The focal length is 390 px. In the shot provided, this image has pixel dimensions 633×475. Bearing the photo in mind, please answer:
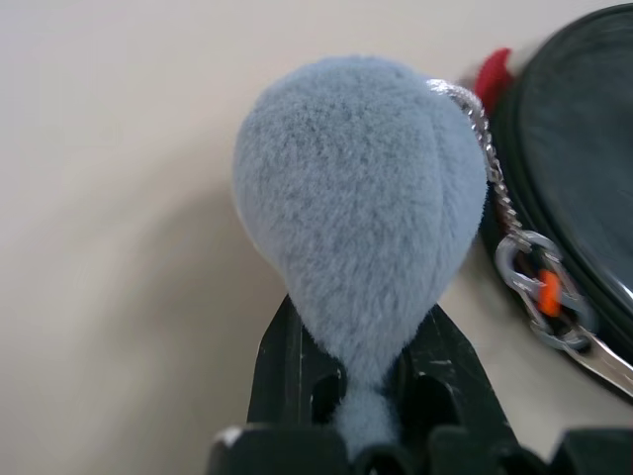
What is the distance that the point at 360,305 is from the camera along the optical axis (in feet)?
0.204

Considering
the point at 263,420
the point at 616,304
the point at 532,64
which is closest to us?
the point at 263,420

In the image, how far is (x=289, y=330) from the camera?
0.067 meters

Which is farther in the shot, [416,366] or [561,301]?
[561,301]

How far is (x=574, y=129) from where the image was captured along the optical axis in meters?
0.130

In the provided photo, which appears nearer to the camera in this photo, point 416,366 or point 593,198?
point 416,366

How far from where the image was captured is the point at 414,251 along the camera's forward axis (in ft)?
0.203

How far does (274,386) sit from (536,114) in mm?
125

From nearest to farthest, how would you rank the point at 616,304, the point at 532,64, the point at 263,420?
the point at 263,420 < the point at 616,304 < the point at 532,64

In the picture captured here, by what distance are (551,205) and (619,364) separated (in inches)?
1.84

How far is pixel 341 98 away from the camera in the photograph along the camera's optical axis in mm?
66

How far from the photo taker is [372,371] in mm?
65

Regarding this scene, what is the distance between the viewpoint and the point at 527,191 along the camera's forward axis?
0.390ft

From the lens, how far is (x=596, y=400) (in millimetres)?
112

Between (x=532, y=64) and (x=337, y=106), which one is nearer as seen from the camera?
(x=337, y=106)

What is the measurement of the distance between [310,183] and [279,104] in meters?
0.016

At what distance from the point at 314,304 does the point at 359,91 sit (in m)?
0.037

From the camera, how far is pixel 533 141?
125mm

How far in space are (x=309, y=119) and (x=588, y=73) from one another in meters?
0.133

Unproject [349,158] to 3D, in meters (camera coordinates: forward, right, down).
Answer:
(0.064, 0.005, -0.013)

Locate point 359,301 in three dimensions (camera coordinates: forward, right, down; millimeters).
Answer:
(62, 7, 10)

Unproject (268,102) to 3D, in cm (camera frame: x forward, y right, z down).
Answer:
(7.0, -0.9, -2.5)
